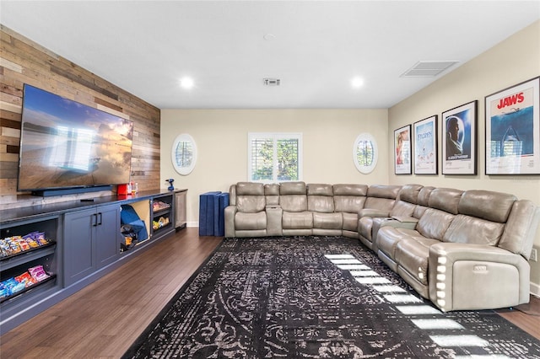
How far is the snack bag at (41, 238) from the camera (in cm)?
222.3
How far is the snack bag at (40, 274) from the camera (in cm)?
219.9
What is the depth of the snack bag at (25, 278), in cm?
209.2
